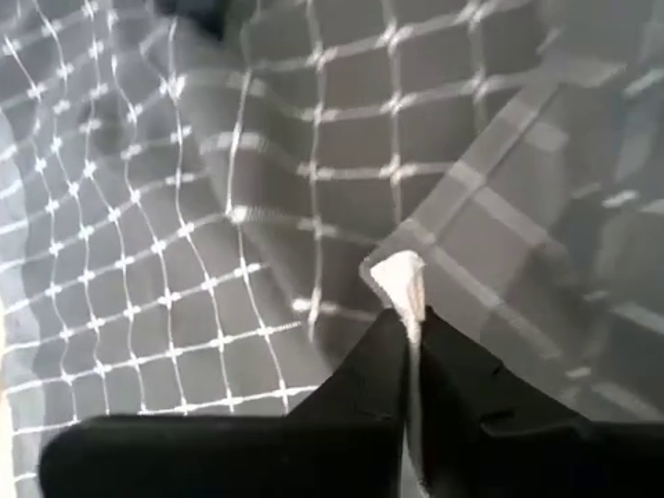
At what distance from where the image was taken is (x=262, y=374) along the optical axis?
228mm

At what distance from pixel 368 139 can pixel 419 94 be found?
0.099 ft

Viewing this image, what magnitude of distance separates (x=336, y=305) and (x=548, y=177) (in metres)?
0.104

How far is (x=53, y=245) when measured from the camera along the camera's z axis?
32.3cm

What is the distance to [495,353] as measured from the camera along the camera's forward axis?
0.177 m

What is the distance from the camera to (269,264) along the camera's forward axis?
8.78 inches

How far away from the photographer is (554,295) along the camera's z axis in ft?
0.561

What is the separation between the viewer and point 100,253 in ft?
0.971

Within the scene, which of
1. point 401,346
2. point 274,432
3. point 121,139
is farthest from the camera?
point 121,139

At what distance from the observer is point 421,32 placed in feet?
0.652

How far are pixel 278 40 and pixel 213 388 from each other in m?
0.187

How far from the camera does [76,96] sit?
315mm

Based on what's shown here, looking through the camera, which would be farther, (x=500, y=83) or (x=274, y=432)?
(x=500, y=83)

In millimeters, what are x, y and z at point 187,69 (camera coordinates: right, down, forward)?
(-79, -97, 247)

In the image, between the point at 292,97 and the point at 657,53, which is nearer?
the point at 657,53

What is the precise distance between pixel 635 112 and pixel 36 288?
37.5 centimetres

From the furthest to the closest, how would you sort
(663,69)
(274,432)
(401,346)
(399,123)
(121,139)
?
(121,139), (399,123), (663,69), (401,346), (274,432)

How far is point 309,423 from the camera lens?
35 mm

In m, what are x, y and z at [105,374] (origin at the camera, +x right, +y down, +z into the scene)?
(-0.143, 0.080, 0.288)

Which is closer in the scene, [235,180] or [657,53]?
[657,53]

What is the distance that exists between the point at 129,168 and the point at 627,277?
0.888 feet

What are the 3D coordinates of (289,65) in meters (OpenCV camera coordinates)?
(-0.021, -0.094, 0.231)
